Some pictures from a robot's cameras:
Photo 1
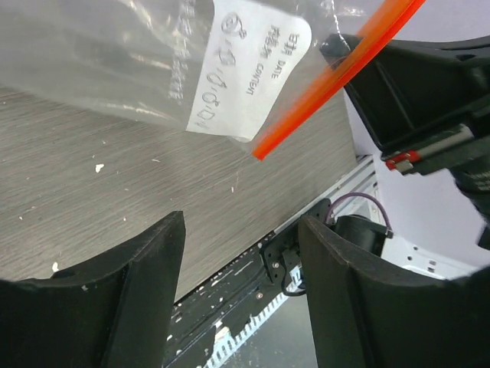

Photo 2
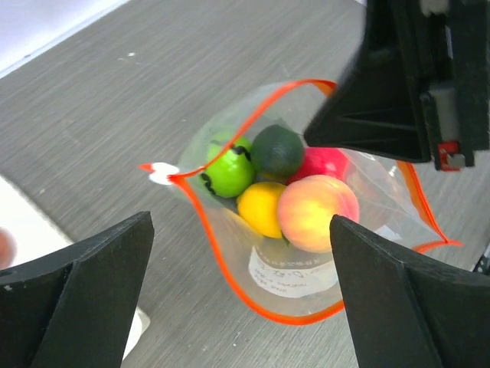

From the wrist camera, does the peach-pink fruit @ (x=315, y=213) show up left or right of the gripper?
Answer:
Right
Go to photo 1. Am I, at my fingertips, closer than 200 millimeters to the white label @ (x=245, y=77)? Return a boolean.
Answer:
True
